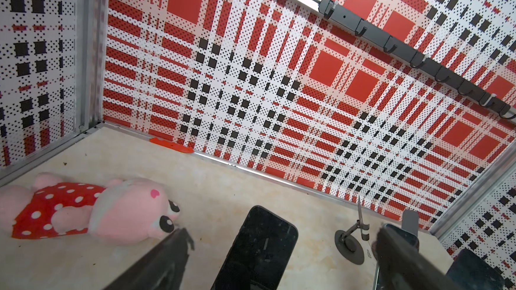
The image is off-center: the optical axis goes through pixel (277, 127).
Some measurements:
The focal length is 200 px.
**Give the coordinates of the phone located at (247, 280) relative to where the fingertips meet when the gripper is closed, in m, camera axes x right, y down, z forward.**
(-0.041, 0.122, 0.145)

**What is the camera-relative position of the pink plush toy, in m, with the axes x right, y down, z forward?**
(-0.222, 0.113, 0.278)

